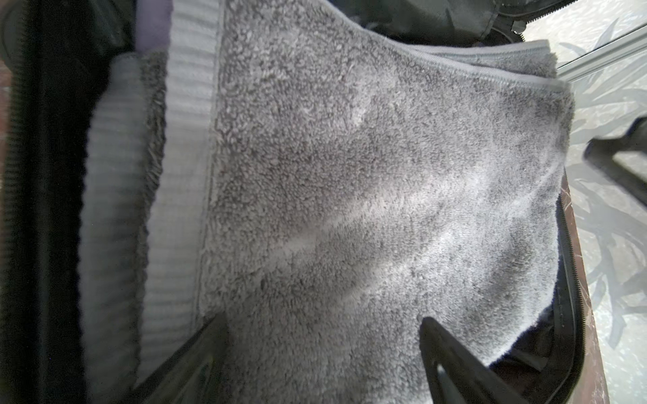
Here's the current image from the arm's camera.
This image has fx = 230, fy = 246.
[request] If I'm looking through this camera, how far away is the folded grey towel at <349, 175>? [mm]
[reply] Roughly 109 mm
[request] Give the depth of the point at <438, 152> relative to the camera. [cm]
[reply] Roughly 13.9 cm
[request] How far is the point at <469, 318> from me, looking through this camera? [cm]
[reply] Roughly 14.1 cm
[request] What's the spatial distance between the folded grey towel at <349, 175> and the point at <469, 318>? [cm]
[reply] Roughly 11.6 cm
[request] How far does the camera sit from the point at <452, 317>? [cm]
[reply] Roughly 13.6 cm
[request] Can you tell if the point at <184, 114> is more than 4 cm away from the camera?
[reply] Yes
